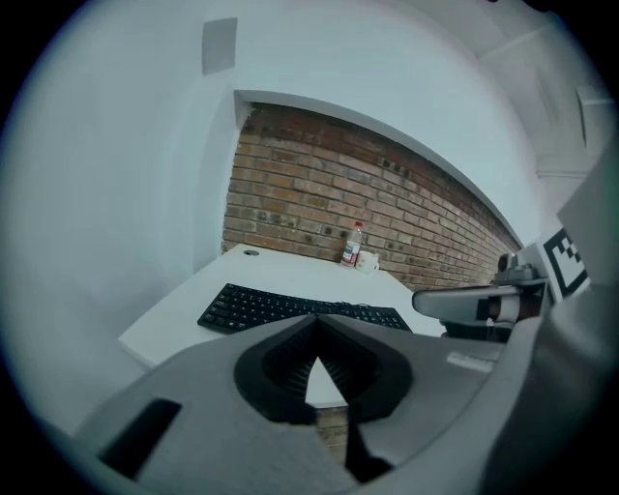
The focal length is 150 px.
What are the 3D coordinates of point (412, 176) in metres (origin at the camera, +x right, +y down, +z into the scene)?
(0.545, -0.384, 0.662)

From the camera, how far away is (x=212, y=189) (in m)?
0.494

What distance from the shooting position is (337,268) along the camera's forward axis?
25.63 inches

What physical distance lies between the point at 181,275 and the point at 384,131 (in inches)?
41.00

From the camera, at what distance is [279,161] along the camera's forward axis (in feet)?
1.939

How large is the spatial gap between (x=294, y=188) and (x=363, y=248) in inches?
17.79

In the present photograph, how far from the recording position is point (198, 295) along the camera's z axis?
271 mm

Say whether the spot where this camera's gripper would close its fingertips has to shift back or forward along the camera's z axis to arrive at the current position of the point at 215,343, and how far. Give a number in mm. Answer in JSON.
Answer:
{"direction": "back", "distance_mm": 48}

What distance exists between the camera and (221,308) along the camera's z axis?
233 mm

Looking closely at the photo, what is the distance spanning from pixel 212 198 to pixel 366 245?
742mm

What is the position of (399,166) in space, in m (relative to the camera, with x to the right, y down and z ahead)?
(0.458, -0.420, 0.643)

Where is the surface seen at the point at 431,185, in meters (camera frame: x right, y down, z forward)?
(0.703, -0.364, 0.683)

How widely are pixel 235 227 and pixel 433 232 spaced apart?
3.699 feet

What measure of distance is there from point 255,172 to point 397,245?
0.810 metres

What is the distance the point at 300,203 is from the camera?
0.646m

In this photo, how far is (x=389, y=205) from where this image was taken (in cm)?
69.0

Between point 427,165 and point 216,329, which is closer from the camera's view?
point 216,329

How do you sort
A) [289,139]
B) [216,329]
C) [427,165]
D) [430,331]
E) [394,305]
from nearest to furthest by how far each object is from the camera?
1. [216,329]
2. [430,331]
3. [394,305]
4. [289,139]
5. [427,165]

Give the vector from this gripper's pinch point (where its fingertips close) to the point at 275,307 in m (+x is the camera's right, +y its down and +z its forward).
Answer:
(-0.083, 0.070, 0.167)

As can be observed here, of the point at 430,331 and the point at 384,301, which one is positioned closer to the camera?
the point at 430,331

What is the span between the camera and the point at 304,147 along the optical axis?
1.919ft

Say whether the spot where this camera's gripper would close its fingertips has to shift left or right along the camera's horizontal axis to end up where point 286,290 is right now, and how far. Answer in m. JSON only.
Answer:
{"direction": "left", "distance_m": 0.079}

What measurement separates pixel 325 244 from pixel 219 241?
0.516 metres

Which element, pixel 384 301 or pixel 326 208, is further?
pixel 326 208

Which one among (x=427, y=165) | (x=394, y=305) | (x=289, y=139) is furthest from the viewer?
(x=427, y=165)

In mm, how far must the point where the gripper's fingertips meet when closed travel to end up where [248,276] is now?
362

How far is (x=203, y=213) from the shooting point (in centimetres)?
48.1
